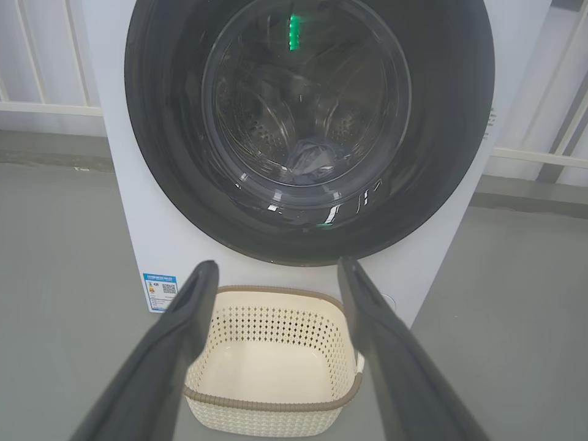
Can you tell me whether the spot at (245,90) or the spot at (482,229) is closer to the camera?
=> Looks like the spot at (245,90).
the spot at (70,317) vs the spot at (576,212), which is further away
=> the spot at (576,212)
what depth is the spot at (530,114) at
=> The camera is 1.213 meters from the spot at (530,114).
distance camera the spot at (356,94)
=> Estimated at 0.435 meters.
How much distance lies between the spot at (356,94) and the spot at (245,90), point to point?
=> Close to 0.163 meters.
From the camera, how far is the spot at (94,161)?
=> Around 1.096 meters.
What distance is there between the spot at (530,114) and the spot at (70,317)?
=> ~1.697 meters
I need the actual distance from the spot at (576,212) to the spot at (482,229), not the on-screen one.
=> My estimate is 0.491 meters.
